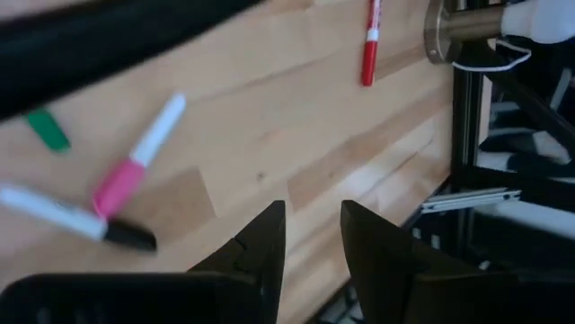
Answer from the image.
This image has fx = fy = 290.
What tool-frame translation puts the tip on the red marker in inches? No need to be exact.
It needs 3 inches to the right, 3 inches up and 9 inches forward.
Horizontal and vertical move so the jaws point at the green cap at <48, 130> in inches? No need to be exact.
5 inches to the left and 1 inch up, roughly.
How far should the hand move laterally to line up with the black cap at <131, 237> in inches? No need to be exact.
Estimate: 4 inches to the left.
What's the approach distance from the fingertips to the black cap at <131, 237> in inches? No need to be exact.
2 inches in the pointing direction.
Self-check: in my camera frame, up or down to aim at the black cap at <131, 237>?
Shift down, then it points at the black cap at <131, 237>.
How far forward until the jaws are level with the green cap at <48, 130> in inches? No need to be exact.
Around 2 inches forward.
